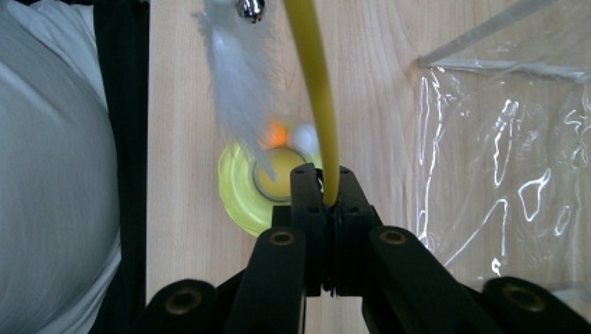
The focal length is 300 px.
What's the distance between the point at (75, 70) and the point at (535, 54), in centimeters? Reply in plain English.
From the point at (75, 70) to the point at (535, 54) it is 48.8 cm.
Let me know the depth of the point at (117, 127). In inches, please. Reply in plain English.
In this image, the depth of the point at (117, 127) is roughly 12.1 in.
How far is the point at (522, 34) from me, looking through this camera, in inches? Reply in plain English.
From where the picture was taken, the point at (522, 34) is about 12.8 in away.
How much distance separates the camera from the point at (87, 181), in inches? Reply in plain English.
The depth of the point at (87, 181) is 10.5 in.
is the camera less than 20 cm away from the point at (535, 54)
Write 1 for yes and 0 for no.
0
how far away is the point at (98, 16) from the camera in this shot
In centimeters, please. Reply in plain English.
From the lens, the point at (98, 16) is about 34.0 cm away.
